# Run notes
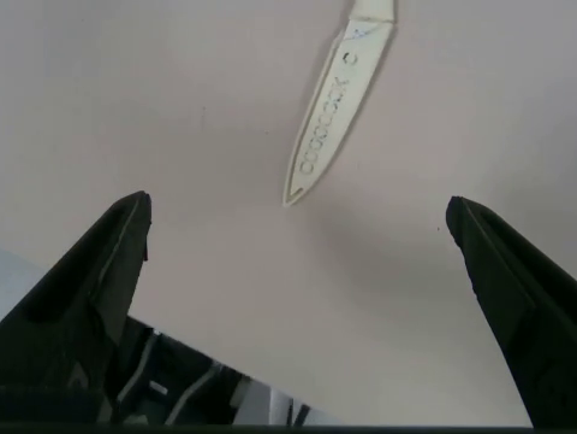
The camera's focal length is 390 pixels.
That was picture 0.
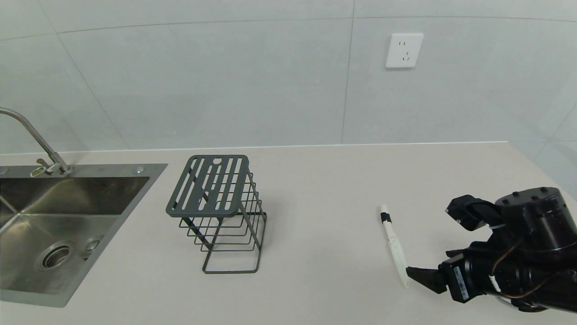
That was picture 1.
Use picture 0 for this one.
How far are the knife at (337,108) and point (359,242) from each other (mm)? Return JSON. {"result_mm": 73}
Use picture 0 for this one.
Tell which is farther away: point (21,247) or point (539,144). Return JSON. {"result": "point (21,247)"}
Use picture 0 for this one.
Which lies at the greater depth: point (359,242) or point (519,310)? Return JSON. {"result": "point (359,242)"}
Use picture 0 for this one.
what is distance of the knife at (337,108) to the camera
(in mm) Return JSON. {"result_mm": 215}
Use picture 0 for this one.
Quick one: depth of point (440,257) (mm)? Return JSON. {"result_mm": 212}
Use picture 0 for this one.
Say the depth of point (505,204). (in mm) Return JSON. {"result_mm": 208}
